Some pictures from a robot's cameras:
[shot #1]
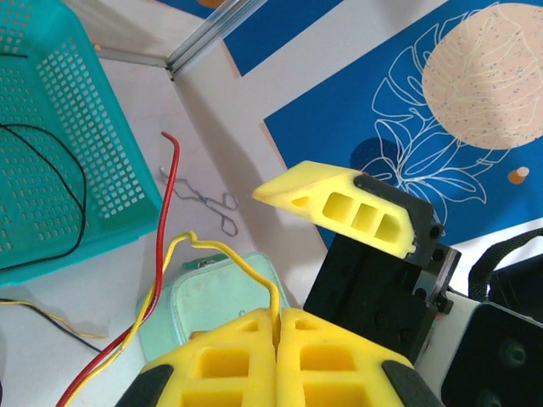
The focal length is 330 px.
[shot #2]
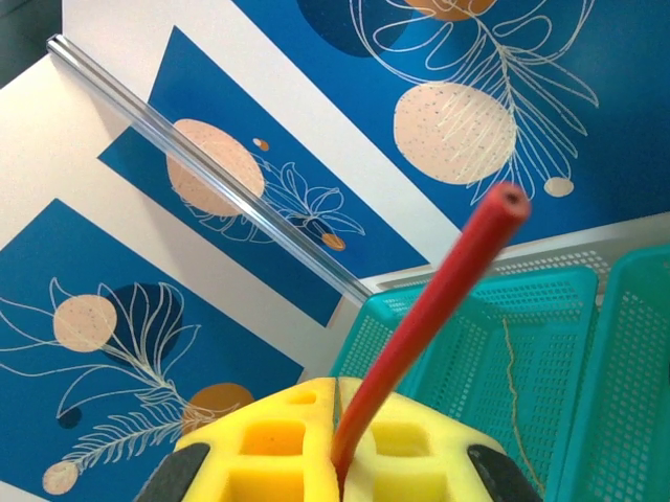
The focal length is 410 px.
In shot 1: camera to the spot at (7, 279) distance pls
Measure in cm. About 28.9 centimeters.
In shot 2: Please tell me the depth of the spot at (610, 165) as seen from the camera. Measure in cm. About 48.5 centimeters.
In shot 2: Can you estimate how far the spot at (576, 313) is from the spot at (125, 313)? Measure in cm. About 78.4 centimeters.
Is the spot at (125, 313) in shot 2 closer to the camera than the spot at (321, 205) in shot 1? No.
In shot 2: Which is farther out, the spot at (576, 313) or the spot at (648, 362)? The spot at (576, 313).
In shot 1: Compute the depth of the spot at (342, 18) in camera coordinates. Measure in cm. About 65.0 centimeters.
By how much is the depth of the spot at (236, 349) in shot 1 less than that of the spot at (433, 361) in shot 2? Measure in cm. 62.4 centimeters.
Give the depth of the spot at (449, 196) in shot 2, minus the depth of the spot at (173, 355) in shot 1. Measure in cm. 58.5 centimeters.
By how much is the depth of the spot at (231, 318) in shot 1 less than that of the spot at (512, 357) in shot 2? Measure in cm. 17.5 centimeters.
